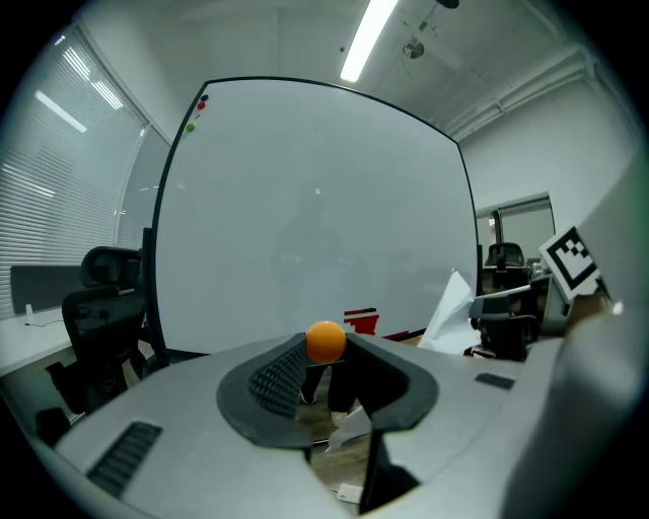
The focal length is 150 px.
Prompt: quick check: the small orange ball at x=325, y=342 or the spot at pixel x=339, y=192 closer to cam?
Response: the small orange ball at x=325, y=342

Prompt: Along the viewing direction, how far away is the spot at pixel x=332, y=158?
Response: 37.5 centimeters

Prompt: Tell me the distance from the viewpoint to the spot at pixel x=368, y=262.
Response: 39.3 centimeters

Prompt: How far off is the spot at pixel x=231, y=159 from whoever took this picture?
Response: 31.2 centimeters

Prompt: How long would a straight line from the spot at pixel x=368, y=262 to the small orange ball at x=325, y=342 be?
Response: 31.4 centimeters

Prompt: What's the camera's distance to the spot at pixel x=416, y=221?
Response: 43.8 centimeters

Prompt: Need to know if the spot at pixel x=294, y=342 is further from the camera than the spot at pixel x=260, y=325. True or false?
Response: false

